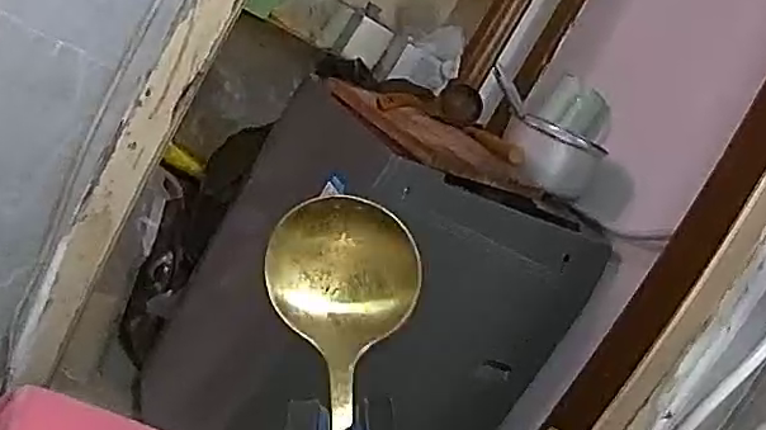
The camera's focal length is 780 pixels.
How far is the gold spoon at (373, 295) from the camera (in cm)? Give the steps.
Real size ≈ 2.5 cm
Edges: (293, 332), (420, 274)
Size in the image = √((420 - 293)² + (332 - 274)²) = 140 px
Distance from the camera = focal length × real size / size in the image = 780 × 2.5 / 140 = 13.9 cm
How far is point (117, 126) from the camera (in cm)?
67.1
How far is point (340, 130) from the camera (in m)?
1.301
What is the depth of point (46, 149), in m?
0.659
